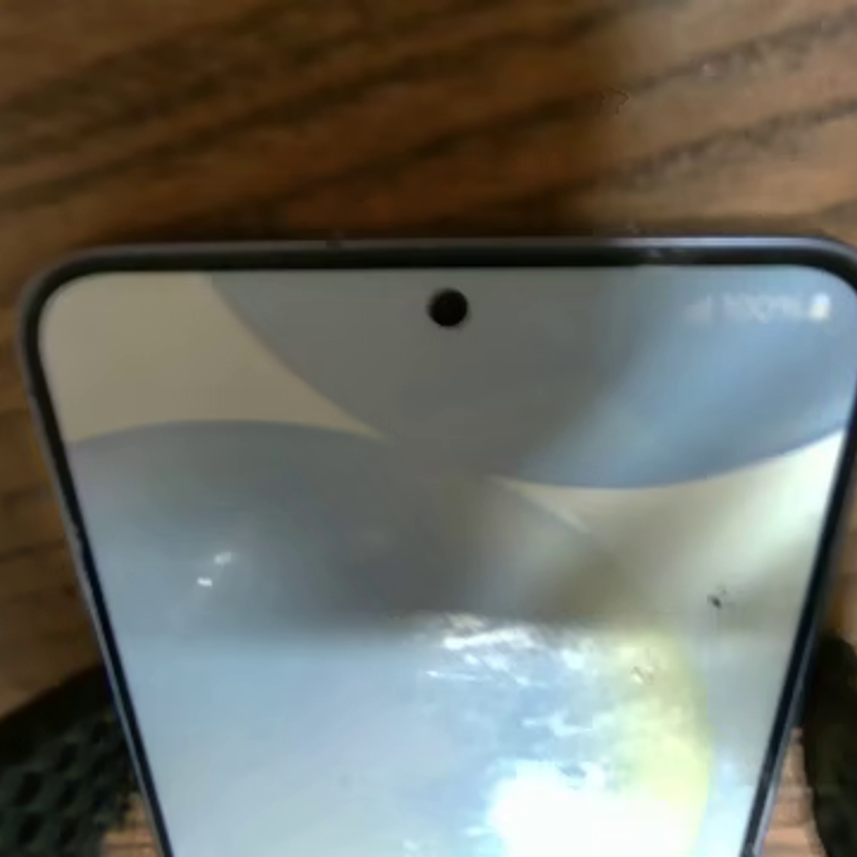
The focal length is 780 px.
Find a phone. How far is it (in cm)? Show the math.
Position in the image: (453, 465)
Edges: (74, 547), (832, 547)
Size in pixels = 832 - 74 = 758 px
True size: about 7.9 cm
Distance = focal length * true size / size in pixels = 780 * 7.9 / 758 = 8.1 cm
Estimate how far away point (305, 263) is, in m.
0.069
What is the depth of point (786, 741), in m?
0.091
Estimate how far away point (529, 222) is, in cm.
7.0
